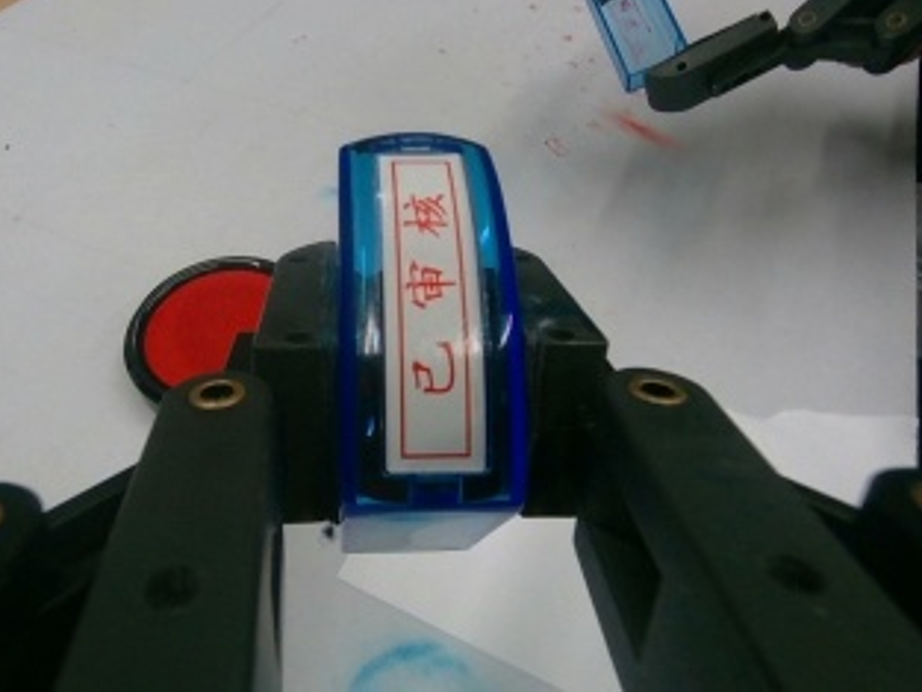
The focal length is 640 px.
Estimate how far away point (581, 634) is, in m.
0.17
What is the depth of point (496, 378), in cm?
8.6
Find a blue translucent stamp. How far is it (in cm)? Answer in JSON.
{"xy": [434, 378], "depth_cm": 8.6}
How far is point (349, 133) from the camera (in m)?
0.31
